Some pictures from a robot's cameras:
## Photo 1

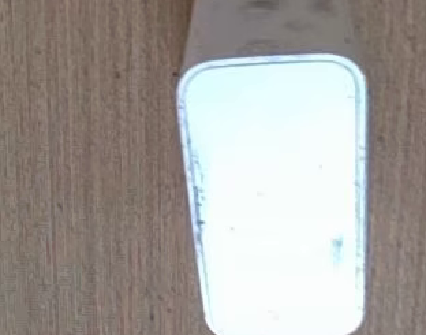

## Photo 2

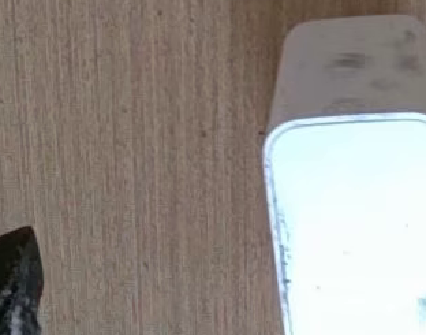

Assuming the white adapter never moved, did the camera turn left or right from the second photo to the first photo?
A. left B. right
B.
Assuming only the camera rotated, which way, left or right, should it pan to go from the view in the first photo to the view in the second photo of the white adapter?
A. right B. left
B.
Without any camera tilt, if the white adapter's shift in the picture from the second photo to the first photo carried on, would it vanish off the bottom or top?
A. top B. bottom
A.
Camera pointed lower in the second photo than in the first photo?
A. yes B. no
B.
